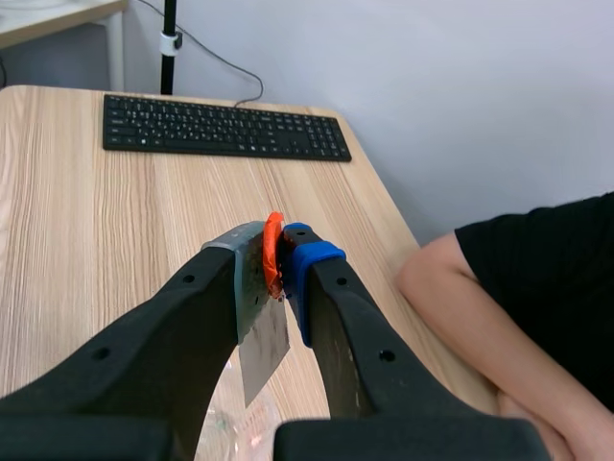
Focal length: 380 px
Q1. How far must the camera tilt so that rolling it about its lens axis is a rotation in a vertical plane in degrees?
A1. 48

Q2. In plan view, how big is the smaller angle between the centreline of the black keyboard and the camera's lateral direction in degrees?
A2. 16

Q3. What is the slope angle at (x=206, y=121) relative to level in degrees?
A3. 5

